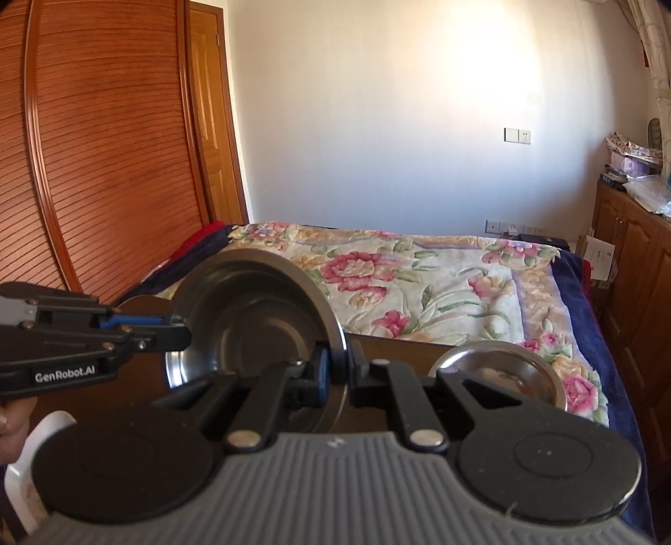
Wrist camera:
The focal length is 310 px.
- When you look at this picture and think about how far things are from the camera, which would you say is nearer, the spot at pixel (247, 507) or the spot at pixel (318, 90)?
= spot at pixel (247, 507)
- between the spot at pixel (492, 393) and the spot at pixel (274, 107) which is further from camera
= spot at pixel (274, 107)
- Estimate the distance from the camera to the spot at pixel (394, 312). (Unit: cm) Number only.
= 85.7
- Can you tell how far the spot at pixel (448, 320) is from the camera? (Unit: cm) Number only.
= 79.5
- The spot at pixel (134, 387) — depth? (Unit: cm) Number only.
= 29.7
